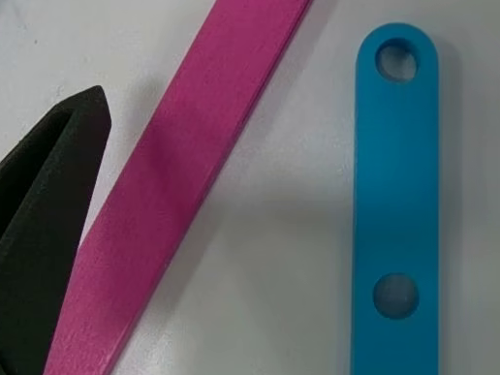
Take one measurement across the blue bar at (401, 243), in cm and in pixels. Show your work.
Real span ≈ 1.9 cm
Edges: (351, 243), (438, 244)
Apparent span = sqrt((438 - 351)^2 + (244 - 243)^2) = 87 px
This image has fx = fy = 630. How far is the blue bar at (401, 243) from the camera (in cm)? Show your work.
Depth = focal length * real span / apparent span = 630 * 1.9 / 87 = 13.8 cm
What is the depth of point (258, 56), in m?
0.139
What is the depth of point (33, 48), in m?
0.148
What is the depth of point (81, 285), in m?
0.137
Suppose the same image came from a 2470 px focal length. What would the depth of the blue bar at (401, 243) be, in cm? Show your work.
Depth = focal length * real span / apparent span = 2470 * 1.9 / 87 = 53.9 cm
